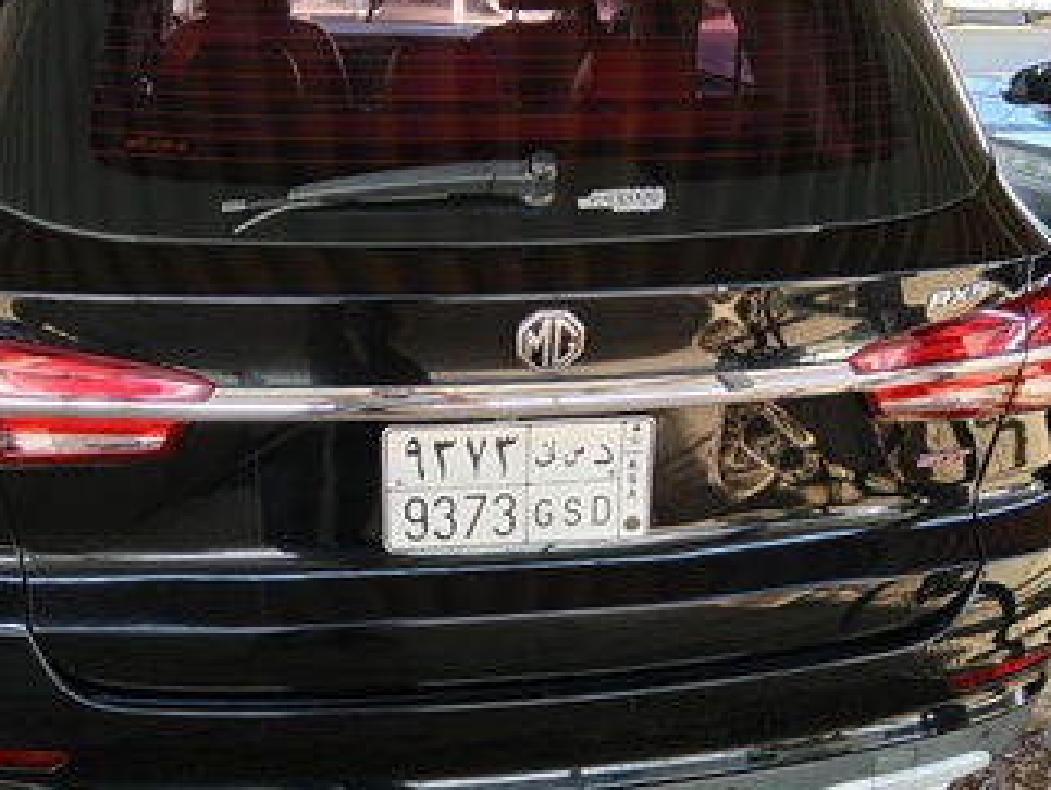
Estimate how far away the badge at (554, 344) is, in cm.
128.9
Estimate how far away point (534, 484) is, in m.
1.341
